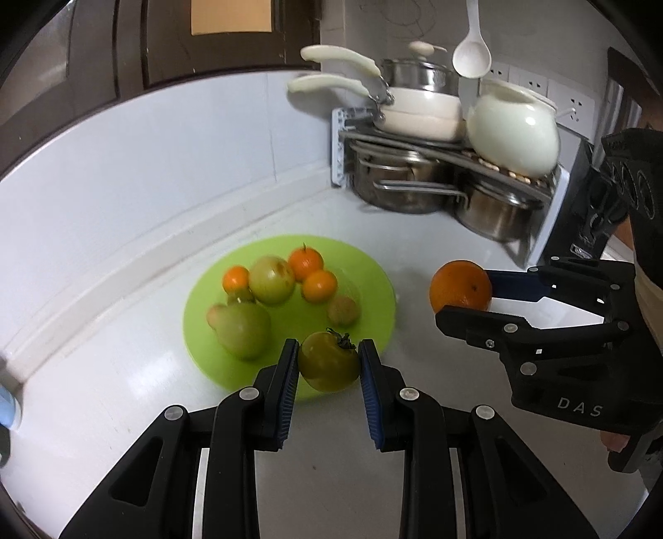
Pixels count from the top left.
Let me know the depth of the surface at (296, 407).
A) 19 centimeters B) 189 centimeters C) 88 centimeters D) 41 centimeters
A
The surface at (162, 350) further away than the surface at (408, 274)?
A) No B) Yes
A
Work out how far the surface at (364, 104) is from the camera's viewpoint.
A) 23 centimeters B) 46 centimeters C) 32 centimeters
B
Give me the range from the camera to the surface at (537, 343).
A) 3 centimeters B) 8 centimeters
B
Tell me if the surface at (444, 196) is nearer to the camera than 20 centimeters.
A) No B) Yes
A
How far into the scene is the surface at (406, 268), counting from the camera?
A) 56 centimeters B) 31 centimeters
B
Let me check the distance from the surface at (364, 104) to the surface at (296, 407).
A) 99 centimeters B) 57 centimeters C) 33 centimeters
B
